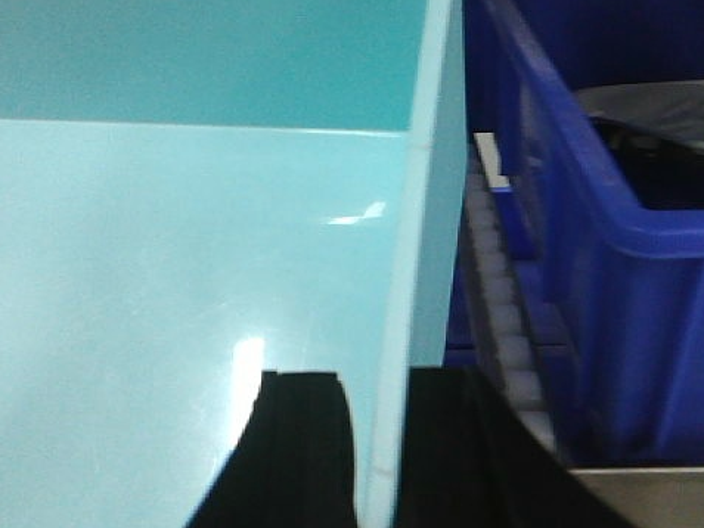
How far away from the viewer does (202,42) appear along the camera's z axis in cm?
21.3

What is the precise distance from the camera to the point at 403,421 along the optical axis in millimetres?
103

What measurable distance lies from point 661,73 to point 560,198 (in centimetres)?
38.1

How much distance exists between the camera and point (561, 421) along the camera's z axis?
1.457 feet

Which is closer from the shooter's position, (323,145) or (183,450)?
(183,450)

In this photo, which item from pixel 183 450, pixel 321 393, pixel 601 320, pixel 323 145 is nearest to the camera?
pixel 321 393

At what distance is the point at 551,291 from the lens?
51.6 cm

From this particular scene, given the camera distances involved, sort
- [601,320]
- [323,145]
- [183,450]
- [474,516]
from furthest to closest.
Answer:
1. [601,320]
2. [323,145]
3. [183,450]
4. [474,516]

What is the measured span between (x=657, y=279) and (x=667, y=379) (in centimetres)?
7.0

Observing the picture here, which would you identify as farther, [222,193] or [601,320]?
[601,320]

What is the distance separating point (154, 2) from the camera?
0.203 meters

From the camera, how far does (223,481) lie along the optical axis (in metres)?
0.089

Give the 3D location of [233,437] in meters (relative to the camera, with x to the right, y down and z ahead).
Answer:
(-0.033, 0.049, 0.210)

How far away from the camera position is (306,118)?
0.769 ft

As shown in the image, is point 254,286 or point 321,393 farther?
point 254,286

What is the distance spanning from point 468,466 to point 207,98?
17.1 cm

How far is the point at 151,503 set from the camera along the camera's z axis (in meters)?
0.206

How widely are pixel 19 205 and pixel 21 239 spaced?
1.2cm

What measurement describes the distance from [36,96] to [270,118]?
78mm

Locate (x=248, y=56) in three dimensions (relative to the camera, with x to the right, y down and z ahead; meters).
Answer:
(-0.031, -0.062, 0.217)

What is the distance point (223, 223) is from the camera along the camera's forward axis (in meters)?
0.229

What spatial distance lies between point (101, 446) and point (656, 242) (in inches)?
9.15

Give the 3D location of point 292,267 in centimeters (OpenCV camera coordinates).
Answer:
(-1.8, 0.1, 22.2)
